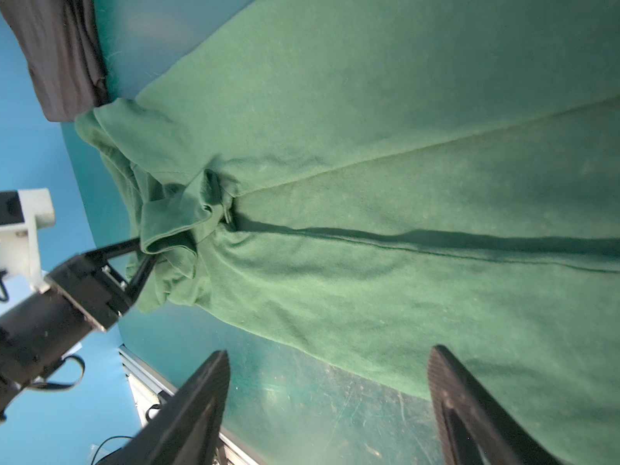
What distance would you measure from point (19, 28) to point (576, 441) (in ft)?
2.56

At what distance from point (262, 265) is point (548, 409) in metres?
0.21

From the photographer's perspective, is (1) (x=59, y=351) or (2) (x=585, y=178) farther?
(1) (x=59, y=351)

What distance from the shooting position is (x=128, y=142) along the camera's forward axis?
0.958 feet

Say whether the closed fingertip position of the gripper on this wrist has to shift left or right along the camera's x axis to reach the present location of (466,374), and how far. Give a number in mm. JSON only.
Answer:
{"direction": "right", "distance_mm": 45}

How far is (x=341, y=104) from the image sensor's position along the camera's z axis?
0.16 metres

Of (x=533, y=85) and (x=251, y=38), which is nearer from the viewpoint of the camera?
(x=533, y=85)

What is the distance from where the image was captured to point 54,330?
8.72 inches

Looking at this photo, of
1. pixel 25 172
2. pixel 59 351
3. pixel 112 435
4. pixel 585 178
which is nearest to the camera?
pixel 585 178

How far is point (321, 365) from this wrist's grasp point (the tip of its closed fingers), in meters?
0.16

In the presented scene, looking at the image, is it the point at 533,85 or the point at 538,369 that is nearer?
the point at 533,85

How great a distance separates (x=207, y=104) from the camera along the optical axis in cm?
23.0

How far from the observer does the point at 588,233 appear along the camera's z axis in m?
0.11

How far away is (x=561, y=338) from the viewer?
127mm

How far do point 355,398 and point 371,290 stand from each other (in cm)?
10.4

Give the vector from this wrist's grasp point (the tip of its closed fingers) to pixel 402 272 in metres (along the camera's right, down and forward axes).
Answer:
(0.056, -0.022, 0.067)

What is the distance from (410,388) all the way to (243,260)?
0.17m

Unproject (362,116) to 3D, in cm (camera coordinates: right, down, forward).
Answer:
(3.2, -6.6, 15.5)

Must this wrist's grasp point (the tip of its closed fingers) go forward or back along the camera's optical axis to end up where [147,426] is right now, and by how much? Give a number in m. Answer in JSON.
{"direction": "back", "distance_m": 0.031}

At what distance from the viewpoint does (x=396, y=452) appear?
0.702ft

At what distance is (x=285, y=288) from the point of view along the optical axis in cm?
23.2

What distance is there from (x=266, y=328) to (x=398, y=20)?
0.25 metres

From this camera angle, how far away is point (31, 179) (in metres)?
0.50

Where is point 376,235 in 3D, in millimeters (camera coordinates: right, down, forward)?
(44, 1, 171)

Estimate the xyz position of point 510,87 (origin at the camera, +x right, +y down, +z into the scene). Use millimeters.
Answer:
(92, -62, 113)

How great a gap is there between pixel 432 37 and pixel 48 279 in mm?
312

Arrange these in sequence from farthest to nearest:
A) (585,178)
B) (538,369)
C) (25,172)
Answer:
(25,172), (538,369), (585,178)
